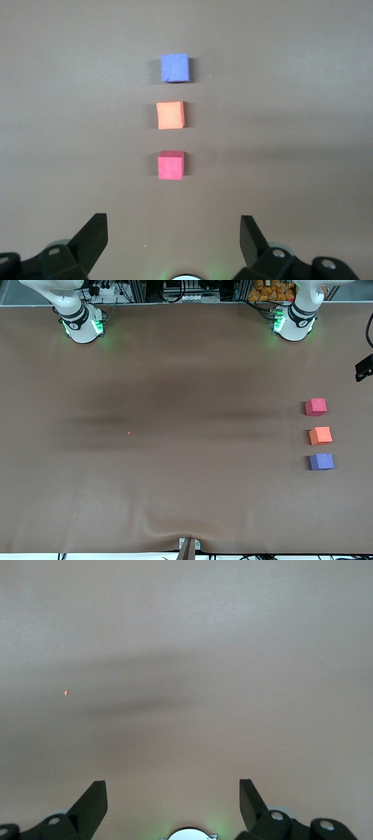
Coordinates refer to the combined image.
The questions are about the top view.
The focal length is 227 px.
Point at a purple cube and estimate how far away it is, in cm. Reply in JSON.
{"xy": [175, 67], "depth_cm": 51.5}
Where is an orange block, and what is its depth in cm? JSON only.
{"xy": [170, 115], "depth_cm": 53.6}
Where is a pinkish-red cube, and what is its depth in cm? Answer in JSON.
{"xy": [170, 164], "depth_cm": 56.8}
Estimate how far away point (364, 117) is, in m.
0.567
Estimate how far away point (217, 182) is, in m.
0.629
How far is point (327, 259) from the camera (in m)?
0.109
